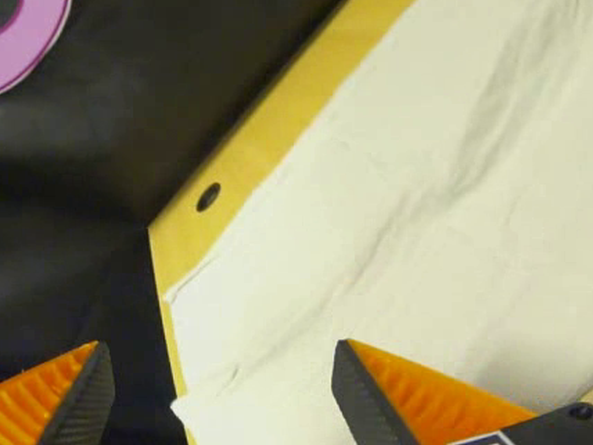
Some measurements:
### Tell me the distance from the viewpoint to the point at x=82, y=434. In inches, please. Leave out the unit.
4.0

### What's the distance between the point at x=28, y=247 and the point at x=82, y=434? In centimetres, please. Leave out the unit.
58.9

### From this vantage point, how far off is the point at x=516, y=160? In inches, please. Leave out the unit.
10.5

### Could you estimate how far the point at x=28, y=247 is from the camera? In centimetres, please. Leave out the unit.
58.0

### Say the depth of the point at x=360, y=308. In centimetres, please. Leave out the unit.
29.9

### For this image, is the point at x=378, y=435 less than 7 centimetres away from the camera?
no

